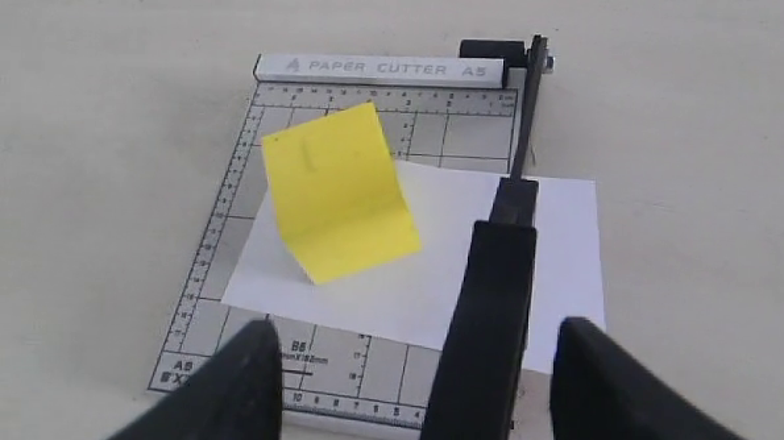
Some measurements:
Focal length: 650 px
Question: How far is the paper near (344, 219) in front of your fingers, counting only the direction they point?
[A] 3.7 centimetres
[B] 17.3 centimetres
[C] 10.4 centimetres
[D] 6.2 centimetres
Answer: B

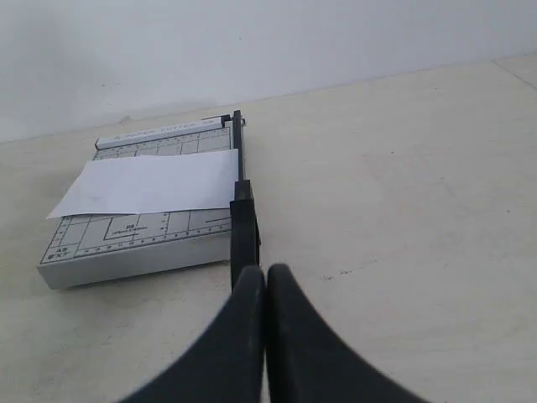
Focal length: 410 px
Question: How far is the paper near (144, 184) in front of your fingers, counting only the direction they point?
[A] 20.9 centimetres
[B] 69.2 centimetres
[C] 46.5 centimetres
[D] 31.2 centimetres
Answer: D

